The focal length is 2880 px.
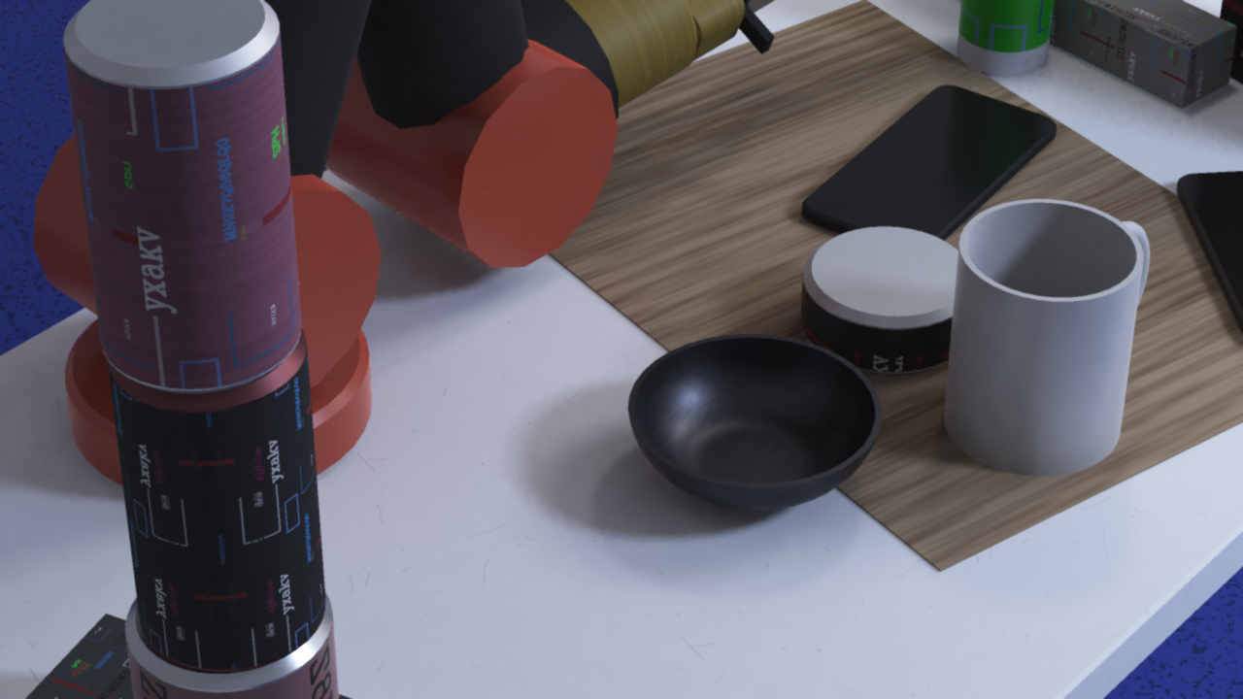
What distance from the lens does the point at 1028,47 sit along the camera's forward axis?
1.611 m

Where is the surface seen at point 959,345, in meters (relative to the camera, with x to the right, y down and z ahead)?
(0.155, -0.002, 1.319)

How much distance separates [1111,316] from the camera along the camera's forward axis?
1284mm

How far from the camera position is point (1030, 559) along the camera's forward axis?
50.45 inches

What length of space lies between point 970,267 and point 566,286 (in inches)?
9.62

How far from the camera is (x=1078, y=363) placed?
1291 millimetres

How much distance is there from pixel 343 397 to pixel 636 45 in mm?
257

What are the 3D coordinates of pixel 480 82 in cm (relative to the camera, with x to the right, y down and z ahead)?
(-6.7, -12.7, 136.9)

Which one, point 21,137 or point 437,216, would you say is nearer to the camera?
point 437,216

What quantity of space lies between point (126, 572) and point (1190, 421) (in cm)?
49.9

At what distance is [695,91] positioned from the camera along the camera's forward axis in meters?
1.604

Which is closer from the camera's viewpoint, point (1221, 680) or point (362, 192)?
point (362, 192)

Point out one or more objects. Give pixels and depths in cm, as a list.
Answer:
- mug (1041, 350): 128.6 cm

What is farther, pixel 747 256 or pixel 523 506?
pixel 747 256

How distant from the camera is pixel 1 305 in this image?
259.8cm

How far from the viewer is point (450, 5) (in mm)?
1325

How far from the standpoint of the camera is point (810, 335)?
140.2 centimetres

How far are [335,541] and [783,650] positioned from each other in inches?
8.26
